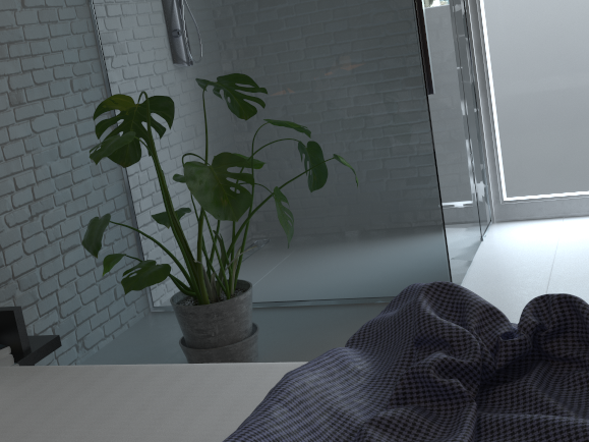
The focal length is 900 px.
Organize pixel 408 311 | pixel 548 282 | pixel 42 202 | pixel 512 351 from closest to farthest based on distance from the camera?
1. pixel 512 351
2. pixel 408 311
3. pixel 42 202
4. pixel 548 282

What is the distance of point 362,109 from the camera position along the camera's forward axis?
3.57 metres

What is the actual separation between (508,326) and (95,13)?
110 inches

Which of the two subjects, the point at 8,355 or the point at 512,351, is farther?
the point at 8,355

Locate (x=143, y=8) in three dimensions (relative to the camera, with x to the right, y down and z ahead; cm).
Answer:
(-64, -90, 377)

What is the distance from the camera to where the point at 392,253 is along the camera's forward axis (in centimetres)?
369

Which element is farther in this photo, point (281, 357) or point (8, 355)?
point (281, 357)

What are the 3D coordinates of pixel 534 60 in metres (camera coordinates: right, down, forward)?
(1.20, -0.80, 4.52)

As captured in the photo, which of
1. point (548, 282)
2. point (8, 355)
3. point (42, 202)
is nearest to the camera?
point (8, 355)

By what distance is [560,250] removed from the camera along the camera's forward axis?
408 centimetres

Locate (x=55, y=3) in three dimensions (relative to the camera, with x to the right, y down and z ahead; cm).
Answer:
(-97, -88, 361)

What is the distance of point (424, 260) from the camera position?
12.0 ft

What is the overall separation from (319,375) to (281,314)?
7.38ft

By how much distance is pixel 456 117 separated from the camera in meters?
4.02

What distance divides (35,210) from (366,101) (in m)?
1.36

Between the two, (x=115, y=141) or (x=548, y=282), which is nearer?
(x=115, y=141)

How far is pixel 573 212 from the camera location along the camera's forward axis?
4593 millimetres

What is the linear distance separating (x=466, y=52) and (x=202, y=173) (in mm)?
2122

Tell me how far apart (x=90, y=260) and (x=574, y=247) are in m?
2.14

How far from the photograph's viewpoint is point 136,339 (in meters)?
3.79

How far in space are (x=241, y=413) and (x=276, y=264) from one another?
205 centimetres

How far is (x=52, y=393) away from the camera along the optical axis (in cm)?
211

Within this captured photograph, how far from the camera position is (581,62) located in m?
4.45
